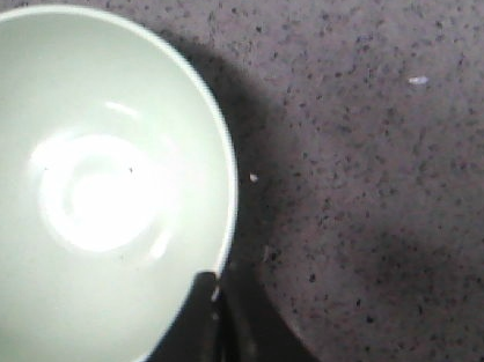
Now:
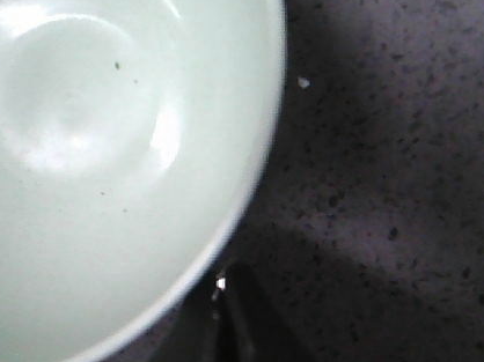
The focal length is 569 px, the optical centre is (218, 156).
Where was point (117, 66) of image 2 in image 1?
[131, 170]
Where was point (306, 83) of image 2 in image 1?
[255, 178]
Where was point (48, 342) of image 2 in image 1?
[95, 356]
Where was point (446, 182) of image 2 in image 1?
[345, 244]
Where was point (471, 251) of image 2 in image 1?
[361, 289]
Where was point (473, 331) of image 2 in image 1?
[362, 341]
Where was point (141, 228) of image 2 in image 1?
[148, 279]
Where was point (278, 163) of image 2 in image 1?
[237, 231]
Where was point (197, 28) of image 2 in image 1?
[183, 148]
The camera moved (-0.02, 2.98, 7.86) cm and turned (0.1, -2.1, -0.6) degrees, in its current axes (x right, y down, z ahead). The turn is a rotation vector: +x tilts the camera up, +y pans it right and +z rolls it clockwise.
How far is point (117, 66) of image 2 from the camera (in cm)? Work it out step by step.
Match in image 1: (131, 170)
Lens distortion: small
Without the rotation = (131, 170) rotated by (-0.1, 2.1, 0.6) degrees = (152, 170)
Parallax in y = 170 − 66 = 104 px
Pixels from centre = 170 − 156 = 14 px
Depth = (focal length × move down − pixels from centre × move ahead) ÷ parallax = (569 × 2.98 − 14 × 7.86) ÷ 104 = (1695.62 − 110.04) ÷ 104 = 1585.58 ÷ 104 = 15.2 cm
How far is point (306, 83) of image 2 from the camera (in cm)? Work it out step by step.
Match in image 1: (255, 178)
Lens distortion: small
Without the rotation = (255, 178) rotated by (-0.1, 2.1, 0.6) degrees = (276, 180)
Parallax in y = 180 − 83 = 97 px
Pixels from centre = 180 − 156 = 24 px
Depth = (focal length × move down − pixels from centre × move ahead) ÷ parallax = (569 × 2.98 − 24 × 7.86) ÷ 97 = (1695.62 − 188.64) ÷ 97 = 1506.98 ÷ 97 = 15.5 cm
